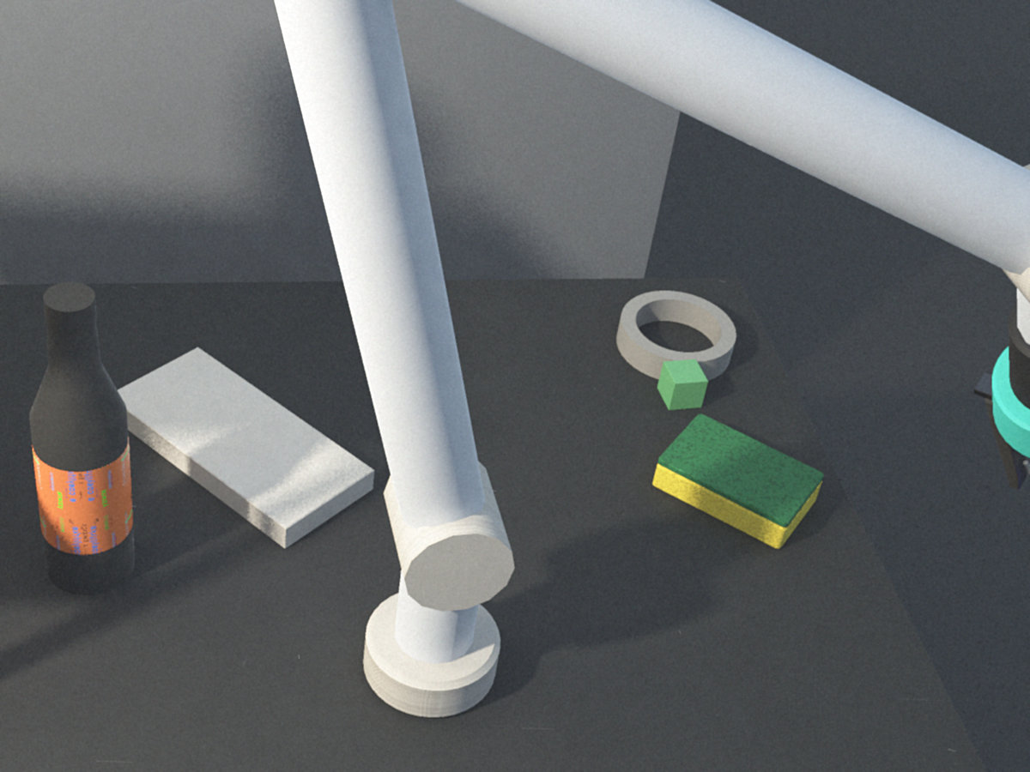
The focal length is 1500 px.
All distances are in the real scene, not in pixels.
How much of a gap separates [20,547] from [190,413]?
0.166 m

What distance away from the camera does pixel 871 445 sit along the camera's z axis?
2212 mm

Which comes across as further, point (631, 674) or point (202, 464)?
point (202, 464)

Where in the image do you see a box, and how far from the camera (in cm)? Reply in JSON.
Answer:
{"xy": [244, 446], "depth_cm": 112.7}

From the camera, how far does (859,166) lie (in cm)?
74.8

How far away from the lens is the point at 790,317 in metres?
2.438

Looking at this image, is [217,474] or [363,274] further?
[217,474]

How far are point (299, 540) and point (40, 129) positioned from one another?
0.619 m

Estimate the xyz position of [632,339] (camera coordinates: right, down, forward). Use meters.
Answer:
(0.100, -0.040, 1.286)

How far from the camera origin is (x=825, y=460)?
1.231 metres

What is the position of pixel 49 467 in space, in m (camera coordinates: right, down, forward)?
(-0.295, 0.051, 0.954)

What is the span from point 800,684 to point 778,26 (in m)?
2.482

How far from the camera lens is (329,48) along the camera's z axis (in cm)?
67.4

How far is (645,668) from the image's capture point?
1.036m

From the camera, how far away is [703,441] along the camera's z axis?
118.5cm

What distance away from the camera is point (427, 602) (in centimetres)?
91.4

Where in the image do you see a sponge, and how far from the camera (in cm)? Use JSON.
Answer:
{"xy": [738, 479], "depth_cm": 115.5}

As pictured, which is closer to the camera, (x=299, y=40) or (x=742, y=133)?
(x=299, y=40)

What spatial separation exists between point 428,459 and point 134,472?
0.358 m
